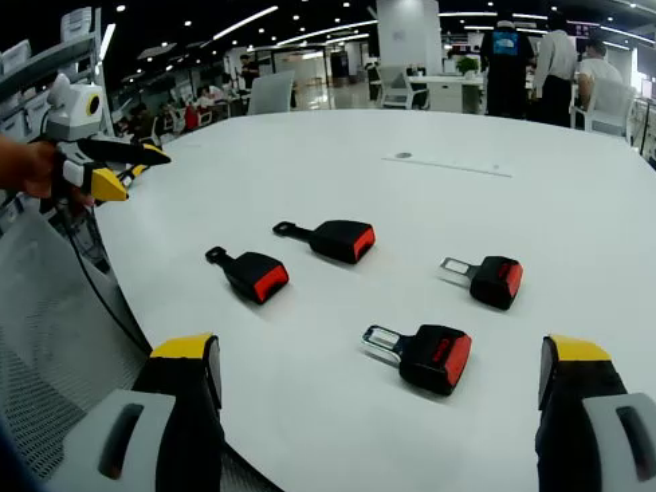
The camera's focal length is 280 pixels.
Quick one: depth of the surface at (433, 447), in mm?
153 millimeters
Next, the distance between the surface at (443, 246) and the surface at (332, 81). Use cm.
619 centimeters
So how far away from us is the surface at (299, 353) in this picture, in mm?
249 millimeters
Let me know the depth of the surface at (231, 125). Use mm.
1633 millimeters
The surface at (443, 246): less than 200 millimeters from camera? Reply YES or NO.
NO
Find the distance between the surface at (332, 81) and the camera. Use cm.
541 centimeters
